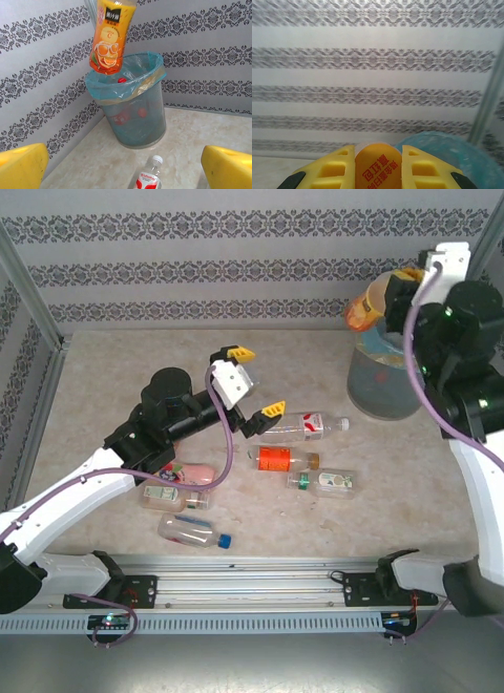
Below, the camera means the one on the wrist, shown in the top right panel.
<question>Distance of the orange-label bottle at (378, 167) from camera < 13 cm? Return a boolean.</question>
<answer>True</answer>
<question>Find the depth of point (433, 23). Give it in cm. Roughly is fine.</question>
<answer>44 cm</answer>
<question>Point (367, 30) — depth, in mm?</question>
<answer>463 mm</answer>
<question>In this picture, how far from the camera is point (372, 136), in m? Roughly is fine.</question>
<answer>0.65 m</answer>
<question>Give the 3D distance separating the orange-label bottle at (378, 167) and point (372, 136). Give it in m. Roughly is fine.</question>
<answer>0.59 m</answer>
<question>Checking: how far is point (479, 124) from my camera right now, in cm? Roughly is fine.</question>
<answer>57 cm</answer>
